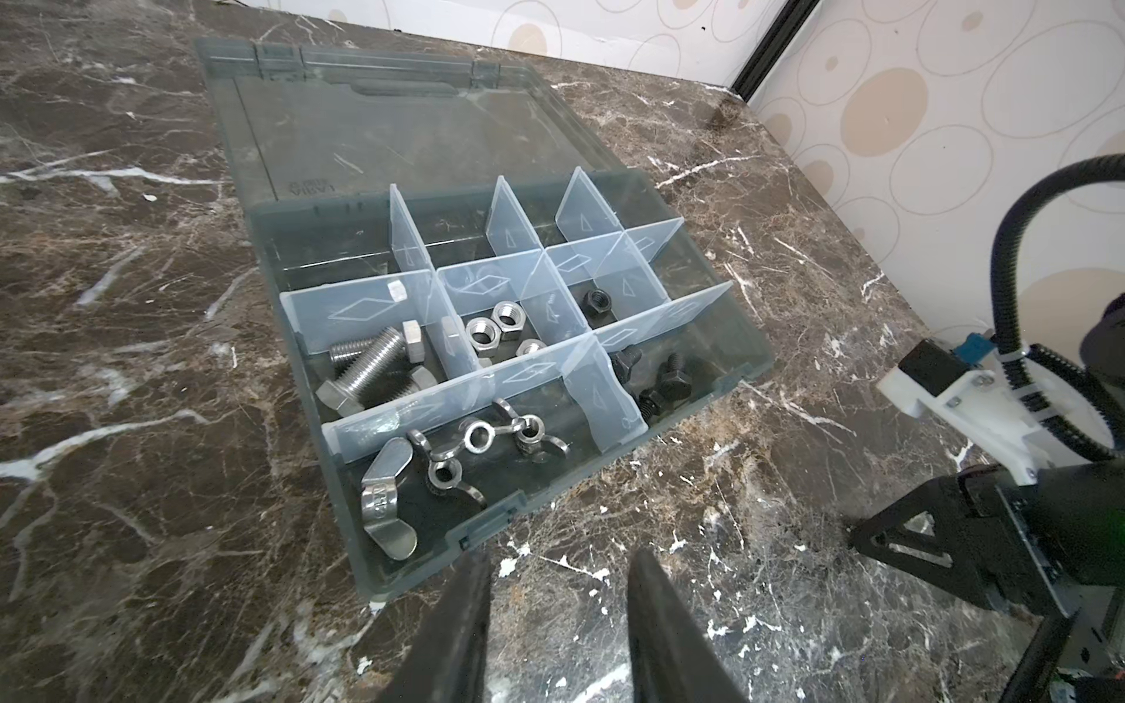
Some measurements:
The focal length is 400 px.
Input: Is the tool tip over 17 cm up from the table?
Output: no
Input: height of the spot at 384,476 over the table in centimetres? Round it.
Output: Its height is 2 cm.
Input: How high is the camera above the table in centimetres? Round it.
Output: It's 24 cm up.
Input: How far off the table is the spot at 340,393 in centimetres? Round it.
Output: Its height is 3 cm.
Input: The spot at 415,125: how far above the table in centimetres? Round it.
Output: It's 0 cm up.
